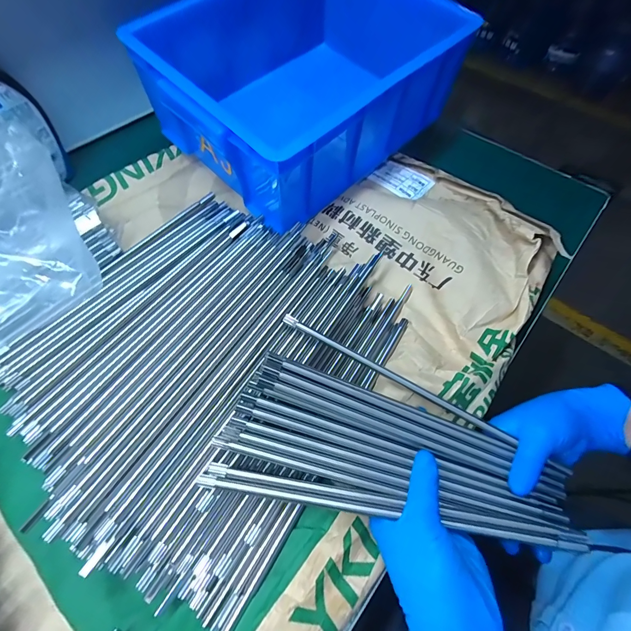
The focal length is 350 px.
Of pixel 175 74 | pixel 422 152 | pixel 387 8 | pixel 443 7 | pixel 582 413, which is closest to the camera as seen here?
pixel 582 413

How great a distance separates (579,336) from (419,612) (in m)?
1.375

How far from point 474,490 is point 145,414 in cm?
28.3

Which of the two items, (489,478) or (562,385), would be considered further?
(562,385)

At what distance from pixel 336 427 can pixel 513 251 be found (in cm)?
27.7

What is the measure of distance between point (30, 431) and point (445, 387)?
0.349 m

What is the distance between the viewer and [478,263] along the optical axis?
1.214ft

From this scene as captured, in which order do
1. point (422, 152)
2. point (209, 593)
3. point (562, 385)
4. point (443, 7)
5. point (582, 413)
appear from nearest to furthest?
1. point (209, 593)
2. point (582, 413)
3. point (443, 7)
4. point (422, 152)
5. point (562, 385)

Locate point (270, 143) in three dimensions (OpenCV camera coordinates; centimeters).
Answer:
(-8.9, -34.3, 69.8)

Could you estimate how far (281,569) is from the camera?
0.245 m

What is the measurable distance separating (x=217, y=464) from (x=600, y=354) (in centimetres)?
144.2

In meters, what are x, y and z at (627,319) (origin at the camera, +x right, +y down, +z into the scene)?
(1.421, 0.018, 1.599)

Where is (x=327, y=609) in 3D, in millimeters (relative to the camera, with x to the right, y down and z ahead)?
(8, 200, 238)

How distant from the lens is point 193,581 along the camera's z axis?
0.804ft

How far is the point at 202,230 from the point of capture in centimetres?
42.2

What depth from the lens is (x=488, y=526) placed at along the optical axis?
254 millimetres

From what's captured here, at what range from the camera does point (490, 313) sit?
13.74 inches

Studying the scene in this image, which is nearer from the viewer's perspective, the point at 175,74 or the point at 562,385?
the point at 175,74

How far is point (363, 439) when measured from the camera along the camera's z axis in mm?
273

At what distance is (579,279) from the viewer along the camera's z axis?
1.614 m

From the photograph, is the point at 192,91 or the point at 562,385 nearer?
the point at 192,91

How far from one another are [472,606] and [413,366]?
172mm

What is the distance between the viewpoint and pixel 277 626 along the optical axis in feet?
0.744
